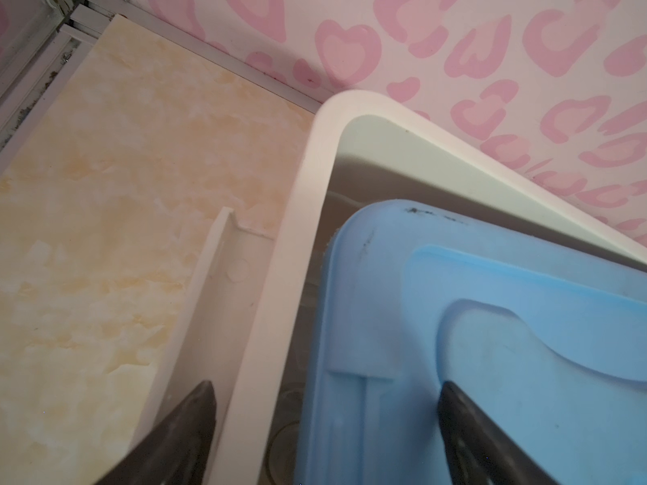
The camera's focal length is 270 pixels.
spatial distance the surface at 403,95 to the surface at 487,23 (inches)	3.9
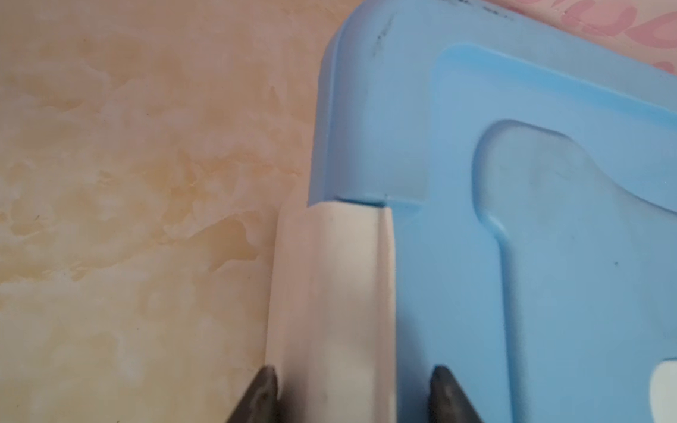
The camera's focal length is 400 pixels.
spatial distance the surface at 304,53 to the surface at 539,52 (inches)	8.1
